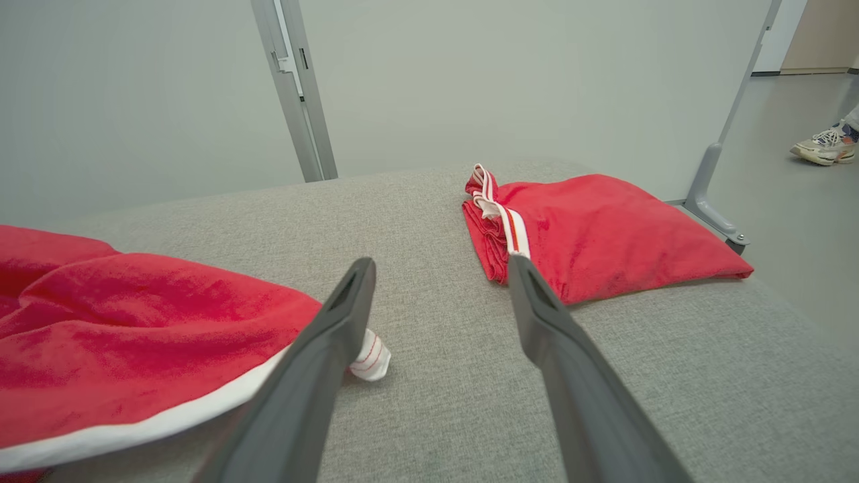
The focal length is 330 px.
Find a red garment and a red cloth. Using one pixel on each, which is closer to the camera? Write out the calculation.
Red garment: pixel (135, 329), depth ≈ 18.3 cm
Red cloth: pixel (613, 243), depth ≈ 25.1 cm
Comparison: 18.3 < 25.1
Answer: red garment
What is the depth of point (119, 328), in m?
0.18
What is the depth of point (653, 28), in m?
0.65
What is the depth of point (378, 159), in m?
0.75
